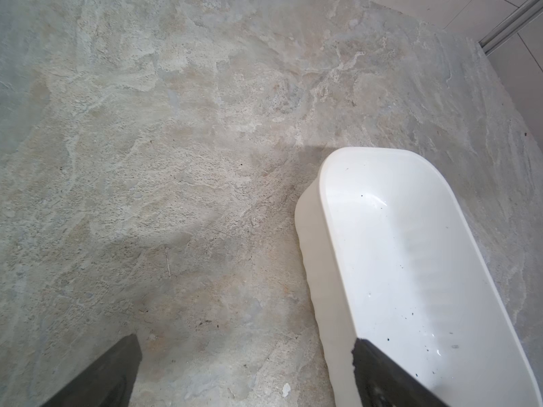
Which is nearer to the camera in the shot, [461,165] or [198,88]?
[198,88]

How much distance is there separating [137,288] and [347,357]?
0.513 ft

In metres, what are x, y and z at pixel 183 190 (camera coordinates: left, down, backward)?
(0.079, -0.011, -0.197)

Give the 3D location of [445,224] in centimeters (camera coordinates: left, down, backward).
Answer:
(-17.4, 2.0, -24.6)

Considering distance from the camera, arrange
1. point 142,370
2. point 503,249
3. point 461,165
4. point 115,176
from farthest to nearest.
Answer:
point 461,165 → point 503,249 → point 115,176 → point 142,370

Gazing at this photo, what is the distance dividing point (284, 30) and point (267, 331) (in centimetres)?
36.2

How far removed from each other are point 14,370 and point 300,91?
1.145 feet

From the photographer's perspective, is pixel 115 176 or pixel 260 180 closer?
pixel 115 176

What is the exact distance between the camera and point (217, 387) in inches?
6.27

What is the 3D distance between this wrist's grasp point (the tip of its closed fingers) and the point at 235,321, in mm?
95

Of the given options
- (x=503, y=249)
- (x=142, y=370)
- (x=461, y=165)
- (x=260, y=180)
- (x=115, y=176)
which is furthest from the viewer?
(x=461, y=165)

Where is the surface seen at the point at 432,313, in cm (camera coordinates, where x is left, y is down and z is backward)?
(-16.7, 10.8, -25.2)

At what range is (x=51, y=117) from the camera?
174mm

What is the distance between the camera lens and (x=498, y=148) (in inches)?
17.92

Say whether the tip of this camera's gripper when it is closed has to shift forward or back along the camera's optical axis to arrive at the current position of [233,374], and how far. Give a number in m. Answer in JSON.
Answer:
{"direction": "forward", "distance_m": 0.073}

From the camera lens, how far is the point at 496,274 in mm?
325

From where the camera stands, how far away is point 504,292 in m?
0.32

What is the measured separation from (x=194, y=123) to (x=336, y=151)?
139mm

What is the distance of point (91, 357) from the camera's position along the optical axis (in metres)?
0.14

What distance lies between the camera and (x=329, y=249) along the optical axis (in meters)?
0.17

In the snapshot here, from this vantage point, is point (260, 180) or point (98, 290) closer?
point (98, 290)

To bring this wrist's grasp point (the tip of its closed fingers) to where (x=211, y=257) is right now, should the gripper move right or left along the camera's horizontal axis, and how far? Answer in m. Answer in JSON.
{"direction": "left", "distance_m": 0.042}

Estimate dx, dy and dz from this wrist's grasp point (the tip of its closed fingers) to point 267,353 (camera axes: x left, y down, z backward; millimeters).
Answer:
(-6, 60, -88)

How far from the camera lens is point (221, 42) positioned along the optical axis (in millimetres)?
276

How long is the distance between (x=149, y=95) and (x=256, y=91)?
0.390 feet

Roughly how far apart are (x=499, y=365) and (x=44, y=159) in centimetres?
40.6

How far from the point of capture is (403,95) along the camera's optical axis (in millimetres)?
401
